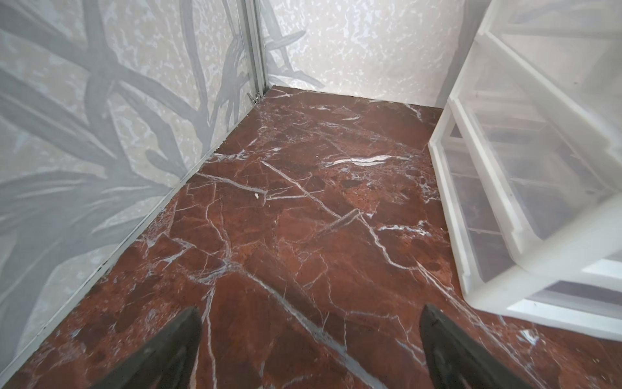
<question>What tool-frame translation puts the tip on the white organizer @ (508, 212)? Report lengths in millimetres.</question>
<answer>right 144 mm; up 5 mm; forward 73 mm</answer>
